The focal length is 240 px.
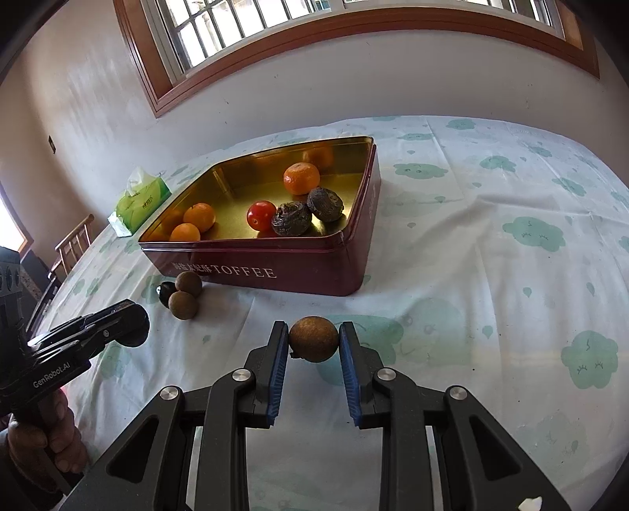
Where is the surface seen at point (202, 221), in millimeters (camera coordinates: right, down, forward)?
(-132, -54, 263)

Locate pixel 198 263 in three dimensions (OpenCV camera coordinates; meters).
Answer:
(-0.098, -0.003, 0.189)

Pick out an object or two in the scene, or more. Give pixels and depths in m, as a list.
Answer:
- brown longan (313, 339): 0.110 m

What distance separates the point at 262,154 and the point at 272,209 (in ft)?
0.387

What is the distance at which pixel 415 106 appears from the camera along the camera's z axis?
1.541 ft

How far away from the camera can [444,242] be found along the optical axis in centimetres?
16.9

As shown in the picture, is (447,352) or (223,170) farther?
(223,170)

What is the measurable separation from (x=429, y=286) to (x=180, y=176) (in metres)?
0.649

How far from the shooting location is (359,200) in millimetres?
155

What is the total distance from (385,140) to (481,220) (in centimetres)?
24.0

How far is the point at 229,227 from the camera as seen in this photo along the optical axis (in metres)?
0.269

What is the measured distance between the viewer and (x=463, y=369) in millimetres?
105

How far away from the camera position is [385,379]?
0.238 ft

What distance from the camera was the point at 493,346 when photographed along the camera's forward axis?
0.106 m

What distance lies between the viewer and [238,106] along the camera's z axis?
2.010 feet

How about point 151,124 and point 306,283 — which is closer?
point 306,283

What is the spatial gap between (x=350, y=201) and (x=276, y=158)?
12.6 cm

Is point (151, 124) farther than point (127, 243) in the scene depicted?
Yes
